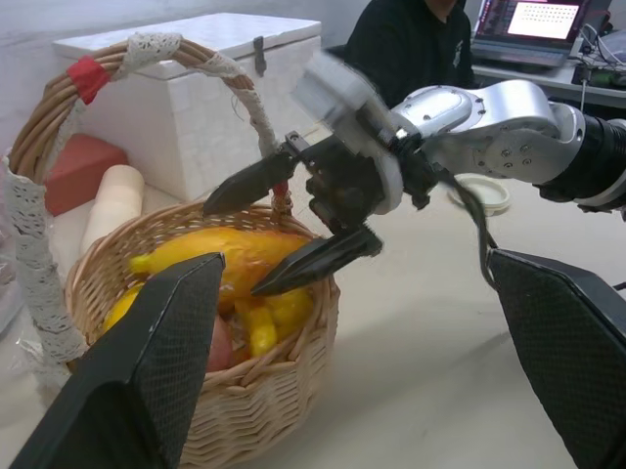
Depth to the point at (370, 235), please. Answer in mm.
237 mm
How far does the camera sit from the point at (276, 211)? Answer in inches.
12.2 in
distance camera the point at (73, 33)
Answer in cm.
61.7 cm
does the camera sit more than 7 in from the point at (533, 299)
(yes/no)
no
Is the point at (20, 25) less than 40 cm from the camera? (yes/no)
no
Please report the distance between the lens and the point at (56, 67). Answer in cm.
60.4 cm
